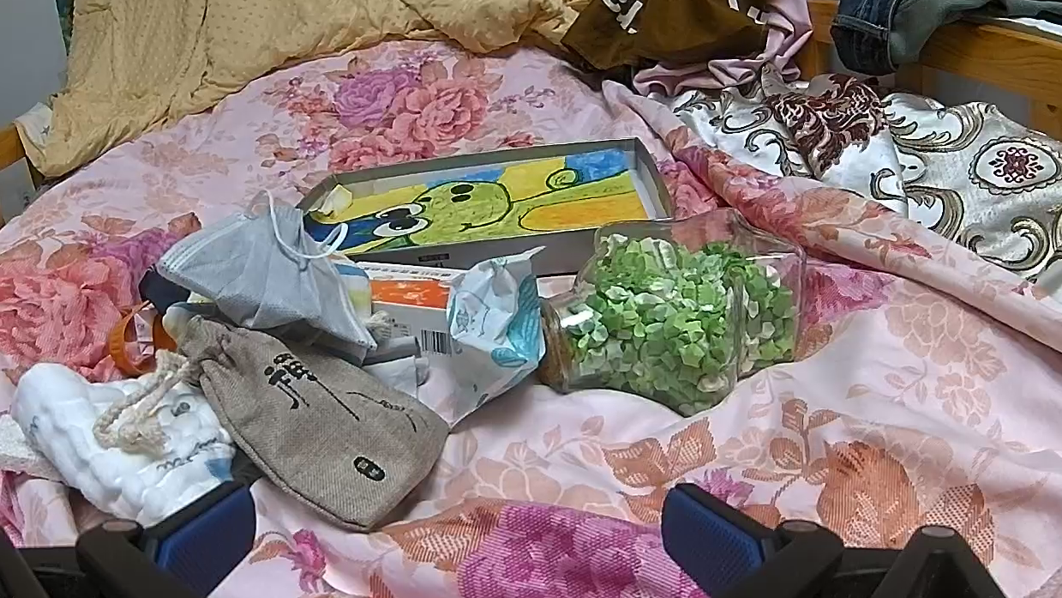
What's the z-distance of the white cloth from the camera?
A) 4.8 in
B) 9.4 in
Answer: B
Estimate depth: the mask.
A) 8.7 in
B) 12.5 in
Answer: B
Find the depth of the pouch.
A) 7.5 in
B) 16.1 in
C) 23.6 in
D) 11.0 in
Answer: D
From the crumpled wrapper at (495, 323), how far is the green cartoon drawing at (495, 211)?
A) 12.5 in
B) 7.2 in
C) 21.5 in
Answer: A
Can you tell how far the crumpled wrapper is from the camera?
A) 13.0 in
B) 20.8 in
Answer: A
